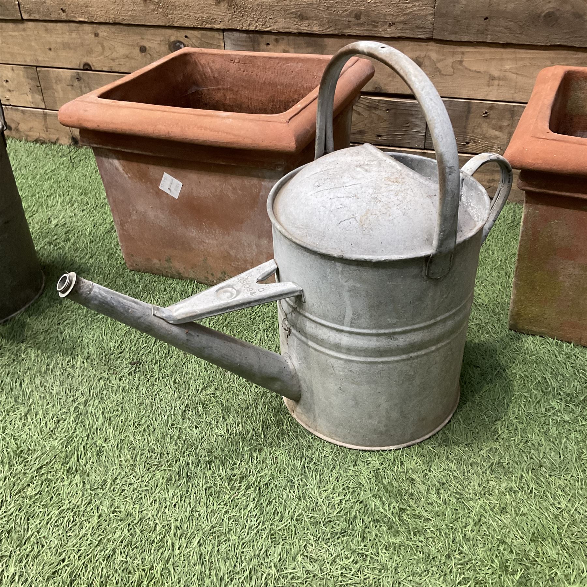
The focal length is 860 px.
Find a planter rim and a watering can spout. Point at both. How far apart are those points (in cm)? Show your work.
Planter rim: pixel (214, 122), depth ≈ 117.0 cm
Watering can spout: pixel (187, 336), depth ≈ 93.1 cm
Gap in the image plane ≈ 27.8 cm
Depth gap = 117.0 - 93.1 = 23.9 cm
Total distance = √(gap in the image plane² + depth gap²) = √(27.8² + 23.9²) = 36.7 cm
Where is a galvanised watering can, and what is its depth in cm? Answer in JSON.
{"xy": [353, 280], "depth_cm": 90.6}
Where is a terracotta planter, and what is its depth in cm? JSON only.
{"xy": [205, 151], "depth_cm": 121.0}
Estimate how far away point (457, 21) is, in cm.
143.0
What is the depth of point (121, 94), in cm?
133.3
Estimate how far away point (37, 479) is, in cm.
103.2
